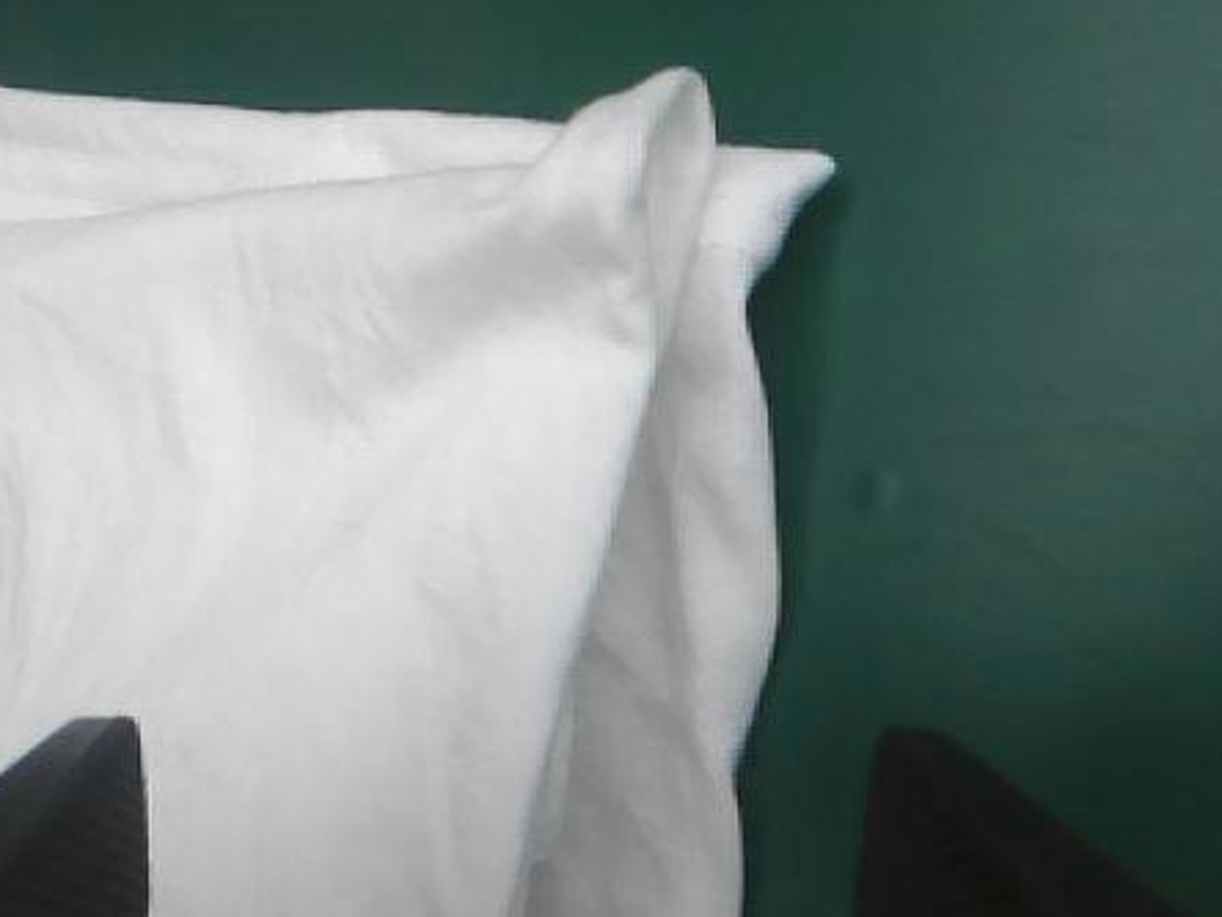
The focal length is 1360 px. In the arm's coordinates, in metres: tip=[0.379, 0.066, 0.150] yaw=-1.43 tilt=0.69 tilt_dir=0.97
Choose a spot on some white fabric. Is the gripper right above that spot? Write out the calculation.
White fabric: at (323, 444)
Spot straight below the gripper: (775, 742)
Gap right in the picture ≈ -0.075 m
Gap up in the picture ≈ 0.043 m
Picture right, in the arm's axes = (cos(yaw), sin(yaw)) = (cos(-1.43), sin(-1.43)) = (0.140, -0.990)
Picture up, in the arm's axes = (-sin(yaw), cos(yaw)) = (0.990, 0.140)
Move = gap right · picture right + gap up · picture up = -0.075 · (0.140, -0.990) + 0.043 · (0.990, 0.140) = (0.032, 0.080) m
New position = tip + move = (0.379, 0.066) + (0.032, 0.080) = (0.411, 0.146) m
Length of the move = √(0.032² + 0.080²) = 0.086 m
Lined up (within 0.02 m)? 0.086 ≥ 0.02, so no
